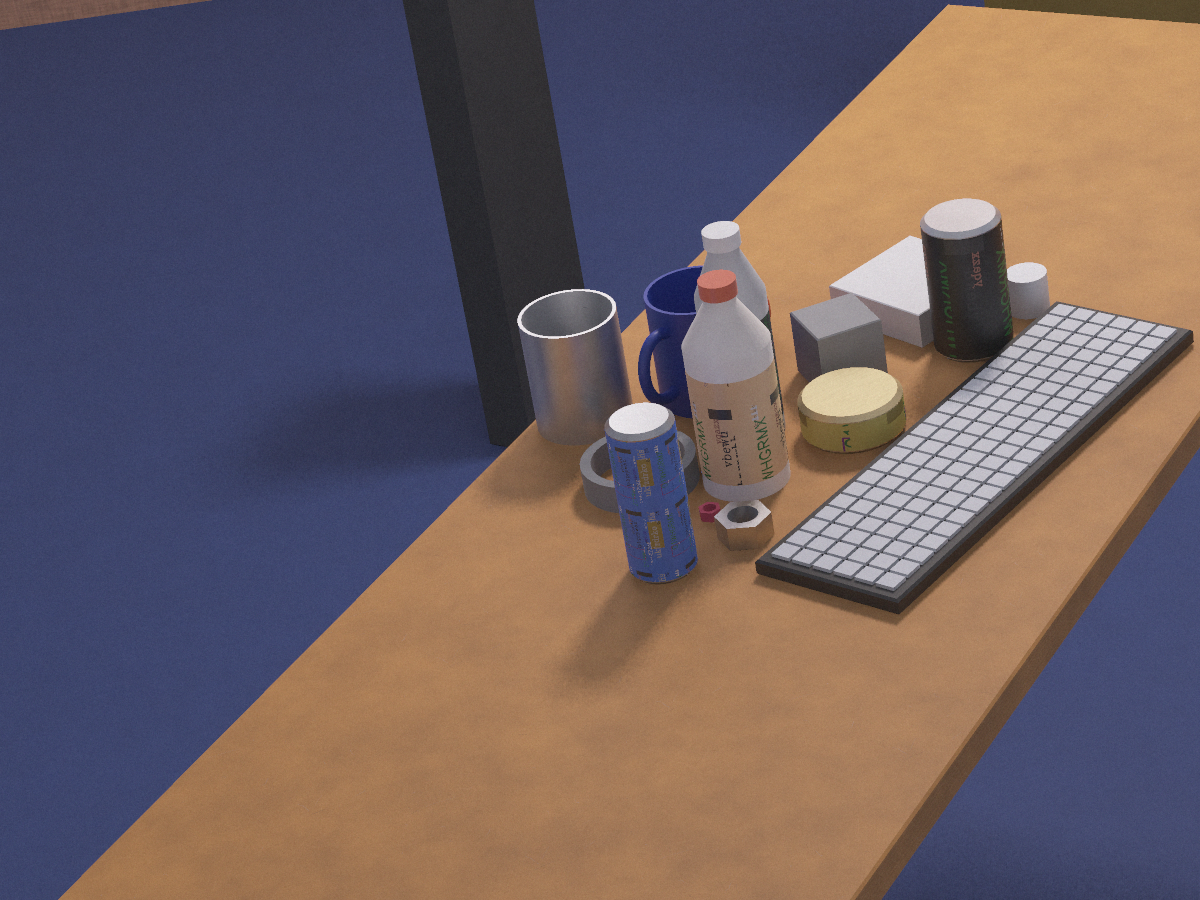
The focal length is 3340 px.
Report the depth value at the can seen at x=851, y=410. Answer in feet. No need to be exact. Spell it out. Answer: Nine feet.
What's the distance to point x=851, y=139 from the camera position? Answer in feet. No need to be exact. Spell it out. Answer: Ten feet.
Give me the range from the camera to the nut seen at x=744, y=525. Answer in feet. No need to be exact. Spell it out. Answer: Eight feet.
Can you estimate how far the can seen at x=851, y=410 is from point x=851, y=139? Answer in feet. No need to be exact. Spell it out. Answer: Two feet.
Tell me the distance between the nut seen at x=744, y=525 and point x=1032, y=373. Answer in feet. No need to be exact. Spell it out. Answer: One foot.
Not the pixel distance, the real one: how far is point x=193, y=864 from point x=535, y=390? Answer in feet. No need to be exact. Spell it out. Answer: Two feet.
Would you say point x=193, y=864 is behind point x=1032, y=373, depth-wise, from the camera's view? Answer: No.
